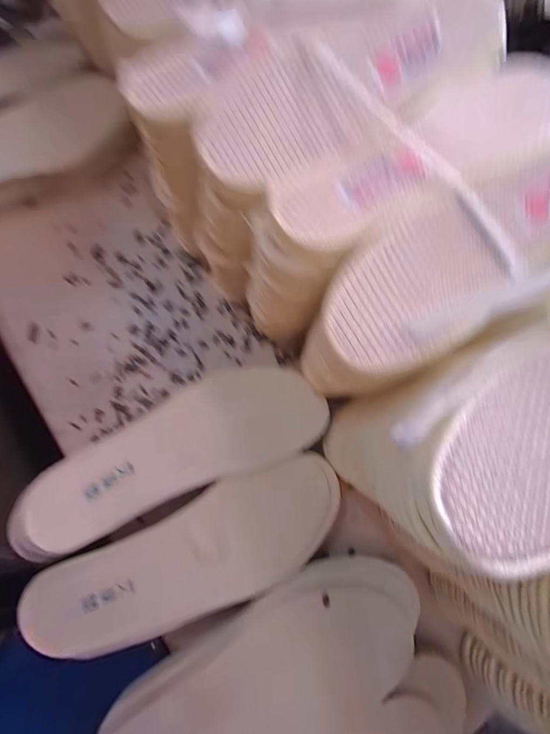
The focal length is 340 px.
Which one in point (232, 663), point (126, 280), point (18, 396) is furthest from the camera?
point (18, 396)

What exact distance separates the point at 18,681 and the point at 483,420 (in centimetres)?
41.9

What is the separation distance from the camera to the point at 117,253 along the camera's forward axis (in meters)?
0.38

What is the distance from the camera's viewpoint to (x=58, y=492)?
0.27 meters

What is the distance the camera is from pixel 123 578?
0.27 meters

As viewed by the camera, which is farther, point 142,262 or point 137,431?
point 142,262

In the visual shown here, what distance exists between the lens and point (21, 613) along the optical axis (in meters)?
0.25

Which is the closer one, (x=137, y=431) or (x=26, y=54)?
(x=137, y=431)

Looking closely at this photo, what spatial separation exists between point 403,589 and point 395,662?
48 mm

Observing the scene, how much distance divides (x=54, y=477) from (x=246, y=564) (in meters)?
0.17

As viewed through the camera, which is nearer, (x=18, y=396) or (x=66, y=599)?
(x=66, y=599)

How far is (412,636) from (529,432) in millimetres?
215

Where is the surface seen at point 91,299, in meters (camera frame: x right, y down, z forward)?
(-0.193, -0.071, 0.360)

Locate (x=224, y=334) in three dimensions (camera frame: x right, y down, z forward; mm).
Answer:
(-53, -34, 358)

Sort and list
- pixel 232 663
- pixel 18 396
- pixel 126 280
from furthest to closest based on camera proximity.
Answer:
pixel 18 396
pixel 126 280
pixel 232 663

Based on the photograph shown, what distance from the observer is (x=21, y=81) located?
37.3cm

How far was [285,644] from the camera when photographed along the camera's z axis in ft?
0.82

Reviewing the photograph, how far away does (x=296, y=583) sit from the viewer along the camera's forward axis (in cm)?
27.3

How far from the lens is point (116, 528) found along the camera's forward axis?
0.27 meters

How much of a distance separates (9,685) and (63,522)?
0.529ft

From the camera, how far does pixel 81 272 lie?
370 mm

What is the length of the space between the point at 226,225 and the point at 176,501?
0.715 ft

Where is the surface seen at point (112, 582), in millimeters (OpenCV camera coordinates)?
(-127, 168, 266)
